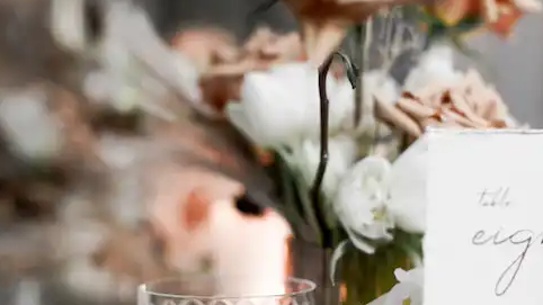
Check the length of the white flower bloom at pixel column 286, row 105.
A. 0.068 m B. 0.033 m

A. 0.068 m

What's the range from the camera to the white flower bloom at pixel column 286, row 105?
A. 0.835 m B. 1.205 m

A. 0.835 m

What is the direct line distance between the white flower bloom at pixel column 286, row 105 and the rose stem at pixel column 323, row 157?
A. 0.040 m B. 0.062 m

A. 0.040 m

